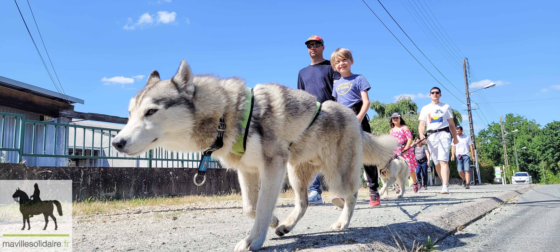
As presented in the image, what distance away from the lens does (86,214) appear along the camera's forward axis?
15.4 ft

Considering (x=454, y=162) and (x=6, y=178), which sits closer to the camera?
(x=6, y=178)

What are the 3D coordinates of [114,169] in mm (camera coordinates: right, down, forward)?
(-3365, 892, 6863)

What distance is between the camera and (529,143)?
7231 centimetres

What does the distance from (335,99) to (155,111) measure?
3252 millimetres

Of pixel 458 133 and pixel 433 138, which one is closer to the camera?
pixel 433 138

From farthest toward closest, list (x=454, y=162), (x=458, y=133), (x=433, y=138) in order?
(x=454, y=162) > (x=458, y=133) > (x=433, y=138)

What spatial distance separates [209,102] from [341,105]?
161cm

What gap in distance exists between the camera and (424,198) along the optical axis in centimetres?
735

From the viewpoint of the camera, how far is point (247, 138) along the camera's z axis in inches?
99.5

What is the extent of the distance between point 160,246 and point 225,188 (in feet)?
21.5

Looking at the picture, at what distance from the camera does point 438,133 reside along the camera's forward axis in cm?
762

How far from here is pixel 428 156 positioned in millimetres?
11594

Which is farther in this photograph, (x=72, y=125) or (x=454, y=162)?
(x=454, y=162)

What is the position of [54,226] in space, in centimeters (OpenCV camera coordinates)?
(-233, 104, 349)

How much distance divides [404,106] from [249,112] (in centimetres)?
2938

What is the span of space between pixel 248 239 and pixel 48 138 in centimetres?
626

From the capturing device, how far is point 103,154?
834cm

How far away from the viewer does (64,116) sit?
12.0m

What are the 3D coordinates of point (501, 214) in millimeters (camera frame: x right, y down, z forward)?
(3036, 1210, 4641)

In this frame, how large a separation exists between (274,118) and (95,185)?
5290 mm

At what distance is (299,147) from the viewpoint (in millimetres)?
3047

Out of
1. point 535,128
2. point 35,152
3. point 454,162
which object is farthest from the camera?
point 535,128
